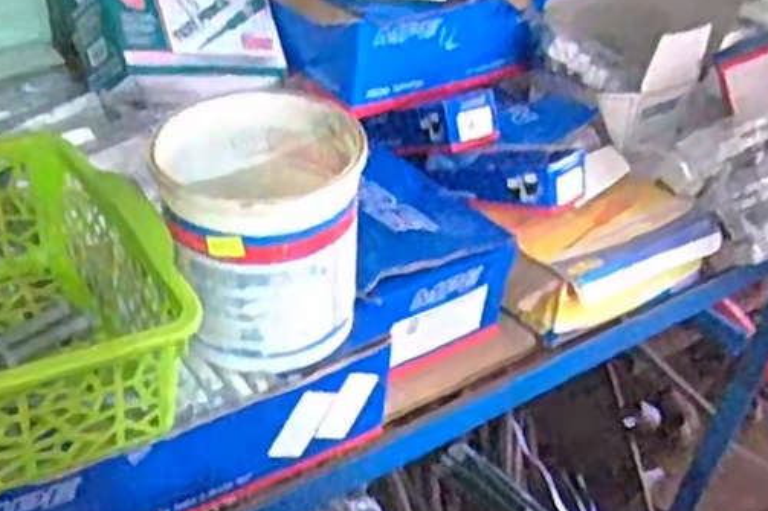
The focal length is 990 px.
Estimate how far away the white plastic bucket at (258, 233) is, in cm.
59.4
